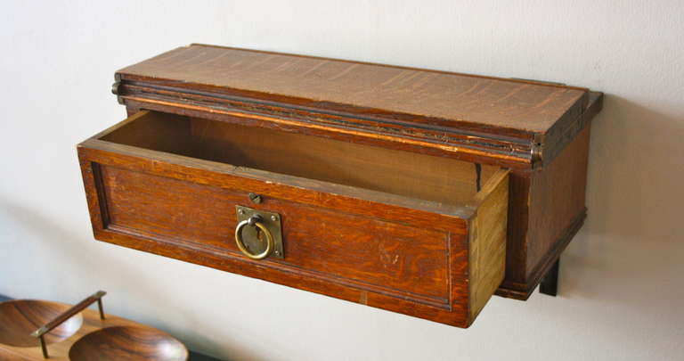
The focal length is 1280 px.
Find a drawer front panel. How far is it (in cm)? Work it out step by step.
Location: (301, 233)
Edges: (101, 192), (445, 270)
Size in the image = sqrt((445 - 101)^2 + (270 - 192)^2) = 353 px
True size: about 40.6 cm
Distance = focal length * true size / size in the image = 1280 * 40.6 / 353 = 147.2 cm
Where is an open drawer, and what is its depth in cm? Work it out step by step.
Location: (310, 207)
Edges: (82, 168), (502, 250)
Size in the image = sqrt((502 - 82)^2 + (250 - 168)^2) = 428 px
True size: about 50.3 cm
Distance = focal length * true size / size in the image = 1280 * 50.3 / 428 = 150.4 cm
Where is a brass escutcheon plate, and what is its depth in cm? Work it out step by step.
Location: (254, 232)
Edges: (239, 205), (283, 258)
Size in the image = sqrt((283 - 239)^2 + (258 - 205)^2) = 69 px
True size: about 8.0 cm
Distance = focal length * true size / size in the image = 1280 * 8.0 / 69 = 148.4 cm
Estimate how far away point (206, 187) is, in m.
1.500
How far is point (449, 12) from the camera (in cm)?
161.7
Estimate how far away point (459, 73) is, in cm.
162.8
